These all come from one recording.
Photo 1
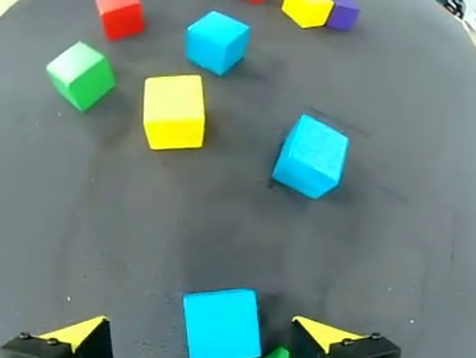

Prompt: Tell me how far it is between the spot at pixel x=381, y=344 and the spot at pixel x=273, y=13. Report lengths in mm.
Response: 258 mm

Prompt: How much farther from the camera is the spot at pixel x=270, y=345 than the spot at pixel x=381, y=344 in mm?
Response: 57 mm

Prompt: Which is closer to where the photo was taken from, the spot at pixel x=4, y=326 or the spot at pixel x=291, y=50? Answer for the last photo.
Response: The spot at pixel x=4, y=326

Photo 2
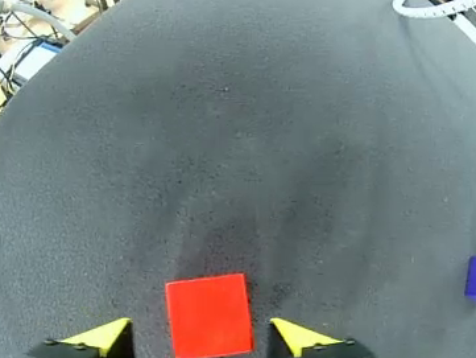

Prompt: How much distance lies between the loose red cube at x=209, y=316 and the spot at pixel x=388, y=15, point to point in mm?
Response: 309 mm

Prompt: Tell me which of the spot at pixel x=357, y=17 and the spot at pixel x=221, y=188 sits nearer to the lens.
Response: The spot at pixel x=221, y=188

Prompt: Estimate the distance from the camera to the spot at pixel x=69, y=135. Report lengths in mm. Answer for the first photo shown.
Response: 152 mm

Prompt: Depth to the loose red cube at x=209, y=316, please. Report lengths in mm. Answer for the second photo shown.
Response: 90 mm

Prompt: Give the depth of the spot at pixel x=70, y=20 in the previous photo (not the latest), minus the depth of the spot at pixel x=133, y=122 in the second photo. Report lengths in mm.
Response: 49 mm

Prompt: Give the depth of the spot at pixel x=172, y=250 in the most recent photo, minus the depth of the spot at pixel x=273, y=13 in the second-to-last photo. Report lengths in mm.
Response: -101 mm

